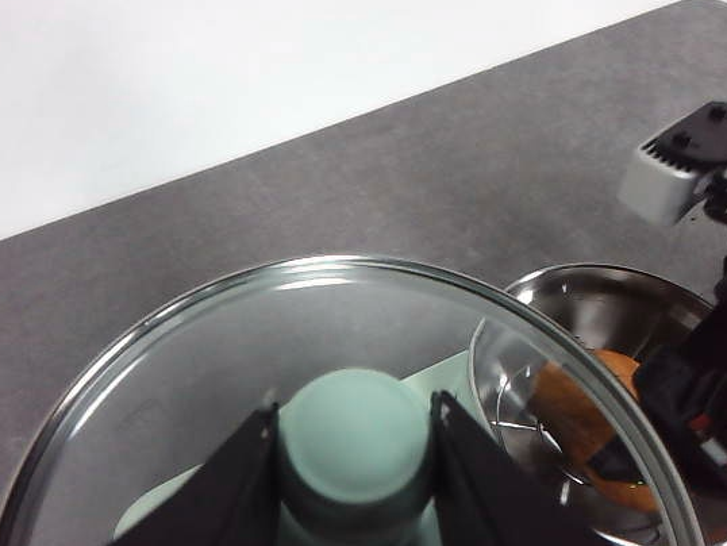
[request] Order pixel column 592, row 541 and pixel column 139, row 268 by distance to the camera: which is closest?
[reply] Pixel column 592, row 541.
[request] Order pixel column 479, row 433 and pixel column 316, row 376 by distance to the camera: which is closest?
[reply] Pixel column 479, row 433.
[request] Order pixel column 500, row 76 and pixel column 480, row 195 by distance to the camera: which is closest?
[reply] Pixel column 480, row 195.
[request] I want to know how far pixel column 192, row 341 is from the camera. Answer in inches. A rough figure will do.
[reply] 7 inches.
[request] Between pixel column 316, row 376 and pixel column 592, row 541, what's the distance (inches)? A rough figure will do.
[reply] 5 inches.
